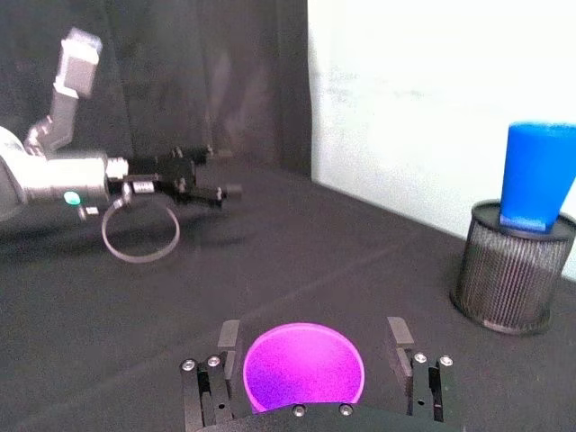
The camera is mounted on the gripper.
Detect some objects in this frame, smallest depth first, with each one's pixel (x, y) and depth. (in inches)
- blue cup: [540, 172]; 11.3 in
- black mesh basket: [508, 278]; 11.9 in

